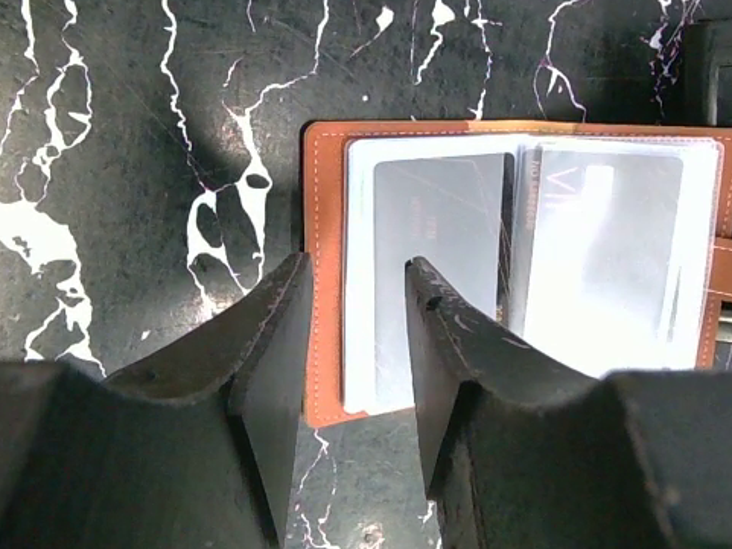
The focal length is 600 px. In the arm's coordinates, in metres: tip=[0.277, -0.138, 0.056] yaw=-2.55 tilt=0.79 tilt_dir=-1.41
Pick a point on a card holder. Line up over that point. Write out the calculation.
Card holder: pixel (530, 263)
Where the gripper would land: (307, 234)
Gap right in the picture ~ 0.081 m
Gap up in the picture ~ -0.016 m
Picture right, in the arm's axes = (cos(yaw), sin(yaw)) = (cos(-2.55), sin(-2.55)) = (-0.830, -0.558)
Picture up, in the arm's axes = (-sin(yaw), cos(yaw)) = (0.558, -0.830)
Move = gap right * picture right + gap up * picture up = 0.081 * (-0.830, -0.558) + (-0.016) * (0.558, -0.830) = (-0.076, -0.032) m
Target = tip + move = (0.277, -0.138) + (-0.076, -0.032) = (0.201, -0.170) m
Distance to move = sqrt((-0.076)**2 + (-0.032)**2) = 0.082 m
Lined up already (within 0.02 m)? 0.082 >= 0.02, so no
